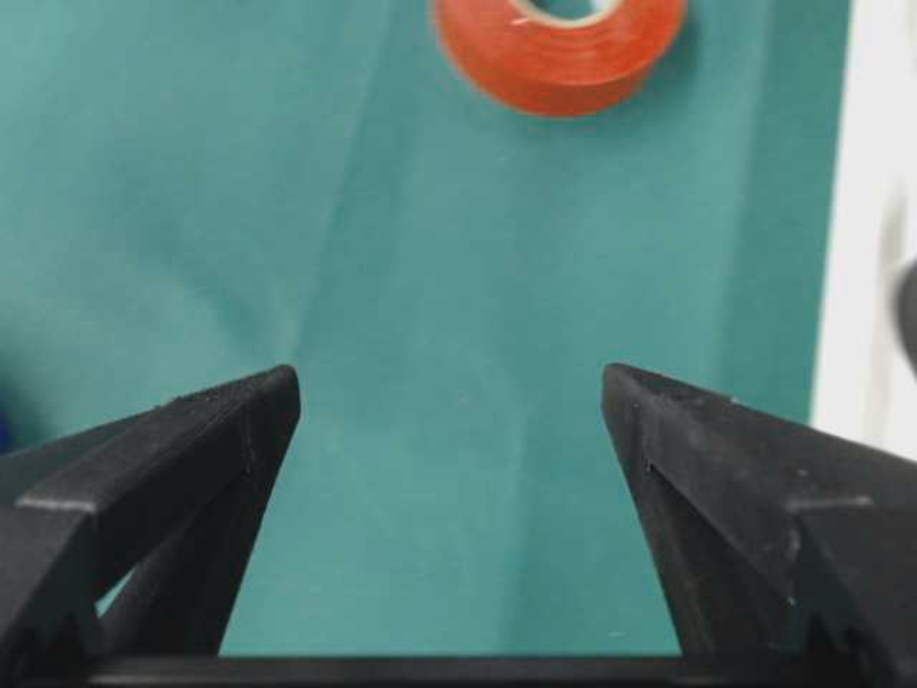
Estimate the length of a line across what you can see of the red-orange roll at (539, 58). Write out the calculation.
Actual size ≈ 6.1 cm
Edge pixels: (452, 58), (658, 58)
Size in the image = 658 - 452 = 206 px
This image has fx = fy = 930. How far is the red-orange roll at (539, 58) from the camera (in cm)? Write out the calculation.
Distance = focal length · actual size / size in the image = 930 · 6.1 / 206 = 27.5 cm
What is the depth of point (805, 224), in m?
0.285
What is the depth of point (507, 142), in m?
0.281
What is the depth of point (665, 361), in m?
0.268
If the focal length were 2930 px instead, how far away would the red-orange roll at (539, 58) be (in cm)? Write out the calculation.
Distance = focal length · actual size / size in the image = 2930 · 6.1 / 206 = 86.8 cm
